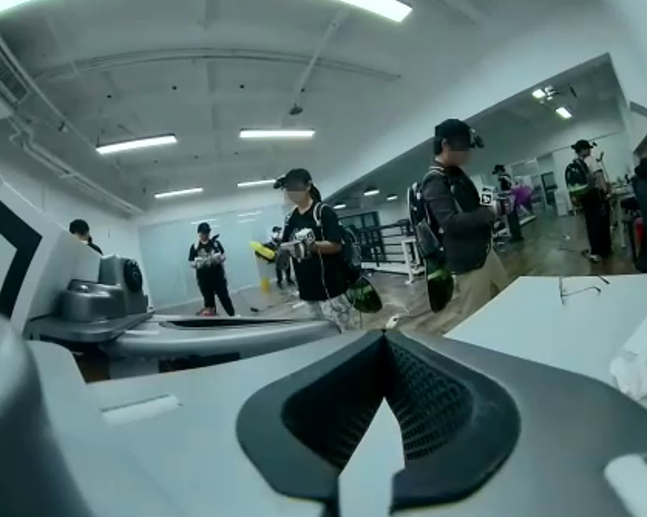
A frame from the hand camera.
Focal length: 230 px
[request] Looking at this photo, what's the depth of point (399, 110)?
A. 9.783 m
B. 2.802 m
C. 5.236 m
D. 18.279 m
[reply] B
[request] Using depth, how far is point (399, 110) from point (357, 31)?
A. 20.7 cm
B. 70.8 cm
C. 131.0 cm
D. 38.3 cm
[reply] C
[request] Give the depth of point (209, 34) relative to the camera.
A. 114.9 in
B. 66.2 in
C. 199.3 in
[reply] B
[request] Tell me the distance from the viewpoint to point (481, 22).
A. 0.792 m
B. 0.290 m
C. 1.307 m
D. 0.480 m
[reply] C
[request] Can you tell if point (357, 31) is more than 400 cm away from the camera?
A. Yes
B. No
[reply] B
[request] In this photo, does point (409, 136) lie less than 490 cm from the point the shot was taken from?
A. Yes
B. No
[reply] A
